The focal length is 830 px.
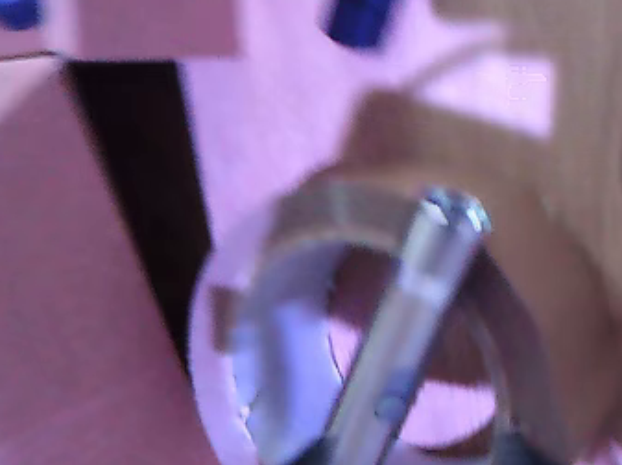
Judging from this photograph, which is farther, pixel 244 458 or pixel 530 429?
pixel 244 458

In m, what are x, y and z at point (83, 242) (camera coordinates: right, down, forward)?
(-0.058, 0.003, 0.224)

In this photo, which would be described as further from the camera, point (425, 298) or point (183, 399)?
point (183, 399)

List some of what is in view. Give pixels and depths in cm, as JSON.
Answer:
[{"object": "tape roll", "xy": [285, 357], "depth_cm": 23.9}]

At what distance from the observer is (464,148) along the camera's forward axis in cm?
23.1

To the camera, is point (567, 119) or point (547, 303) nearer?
point (547, 303)

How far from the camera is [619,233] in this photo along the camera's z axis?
21.0 cm

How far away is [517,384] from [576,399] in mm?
15

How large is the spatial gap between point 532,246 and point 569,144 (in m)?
0.04

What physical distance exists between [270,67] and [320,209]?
0.08 meters

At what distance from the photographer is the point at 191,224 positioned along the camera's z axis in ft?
0.97

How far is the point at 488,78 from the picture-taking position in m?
0.22

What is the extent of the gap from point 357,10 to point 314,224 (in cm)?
6.6

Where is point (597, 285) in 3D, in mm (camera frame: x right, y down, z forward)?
(75, 14, 214)

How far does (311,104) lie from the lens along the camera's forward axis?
0.26m

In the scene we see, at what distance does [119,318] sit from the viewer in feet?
0.77

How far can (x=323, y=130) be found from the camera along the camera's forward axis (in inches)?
10.10

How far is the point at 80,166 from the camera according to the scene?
0.734 ft
